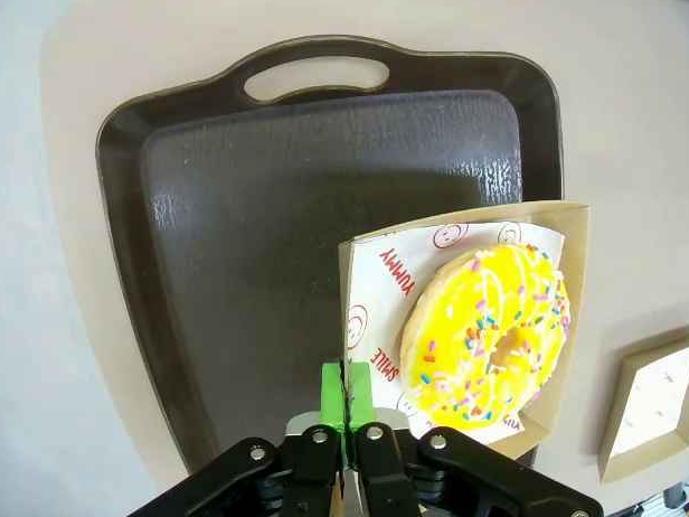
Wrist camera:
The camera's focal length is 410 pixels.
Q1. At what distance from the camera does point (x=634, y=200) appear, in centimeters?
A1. 24.9 cm or so.

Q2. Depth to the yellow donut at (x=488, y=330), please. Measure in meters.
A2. About 0.158 m.

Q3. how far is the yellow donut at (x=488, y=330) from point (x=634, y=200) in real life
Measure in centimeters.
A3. I get 19.8 cm.

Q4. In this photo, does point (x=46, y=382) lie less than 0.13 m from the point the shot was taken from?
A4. no

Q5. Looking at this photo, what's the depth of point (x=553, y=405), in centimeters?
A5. It's 19.8 cm away.

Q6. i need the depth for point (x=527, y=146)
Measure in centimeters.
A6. Estimated at 23.6 cm.

